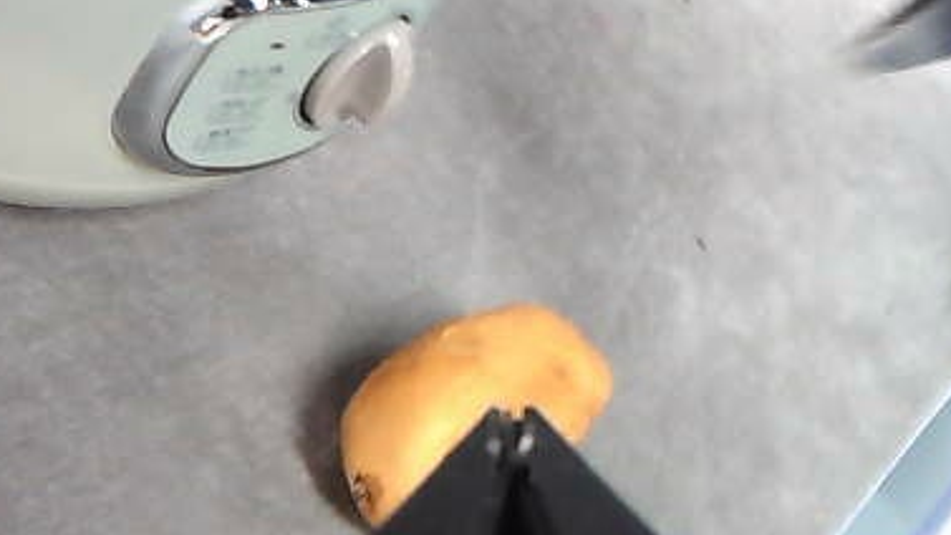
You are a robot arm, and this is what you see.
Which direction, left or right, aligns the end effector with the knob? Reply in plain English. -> My answer: left.
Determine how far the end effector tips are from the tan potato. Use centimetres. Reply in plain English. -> The fingertips are 22.5 cm from the tan potato.
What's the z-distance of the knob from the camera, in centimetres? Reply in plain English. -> Close to 31.7 cm.
